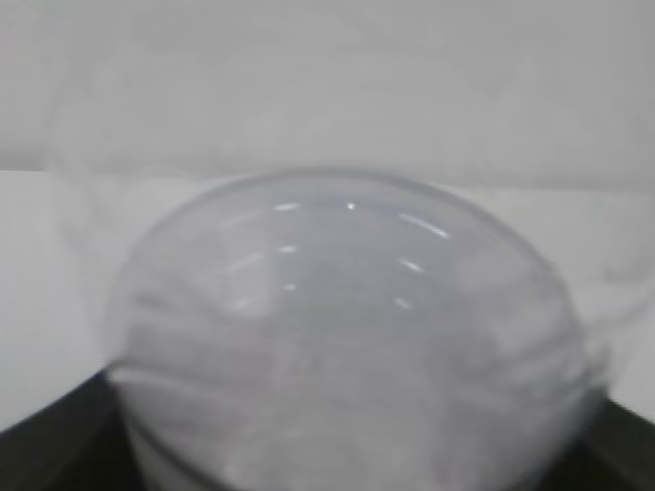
closest to cam between the spot at pixel 640,405 and the spot at pixel 7,125?
1) the spot at pixel 7,125 2) the spot at pixel 640,405
Answer: 2
Where along the depth axis is the spot at pixel 20,24, counting from the camera?
1) 35.4 in 2) 12.0 in 3) 20.7 in 4) 60.8 in
Answer: 2
The spot at pixel 612,304 is it farther from camera than the spot at pixel 37,381?
1) No 2) Yes
Answer: 2
From the camera, how far is the spot at pixel 294,94?
1) 13.0 in 2) 7.5 in 3) 2.5 in 4) 4.3 in
Answer: 1
I'd like the distance from the camera to the spot at pixel 113,164.
1) 9.1 in 2) 14.3 in 3) 22.6 in 4) 5.8 in
Answer: 2
What's the as-the-crow-flies distance from the spot at pixel 20,24 to the spot at pixel 7,125?
1) 3.0 in 2) 6.3 in
Answer: 1
